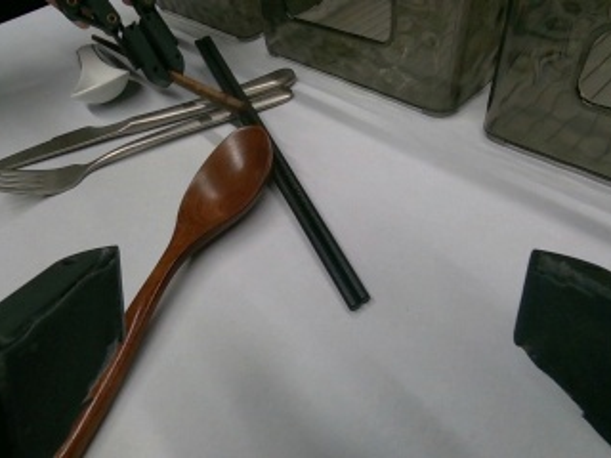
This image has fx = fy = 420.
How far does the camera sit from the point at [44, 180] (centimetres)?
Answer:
22.9cm
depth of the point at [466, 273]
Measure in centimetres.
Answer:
15.8cm
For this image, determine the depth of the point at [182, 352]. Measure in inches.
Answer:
6.0in
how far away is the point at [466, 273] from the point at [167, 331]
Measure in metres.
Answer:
0.116m
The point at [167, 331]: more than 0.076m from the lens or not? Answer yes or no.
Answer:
yes
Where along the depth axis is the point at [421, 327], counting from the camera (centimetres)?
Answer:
14.7cm
